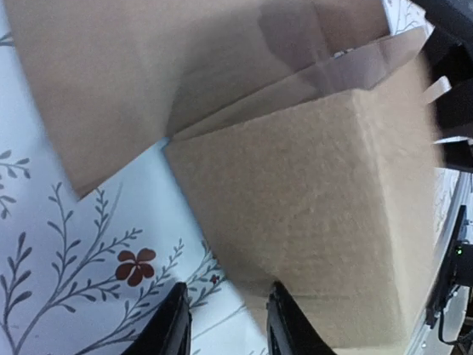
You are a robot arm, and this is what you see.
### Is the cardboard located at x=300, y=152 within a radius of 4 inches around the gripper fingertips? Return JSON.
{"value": true}

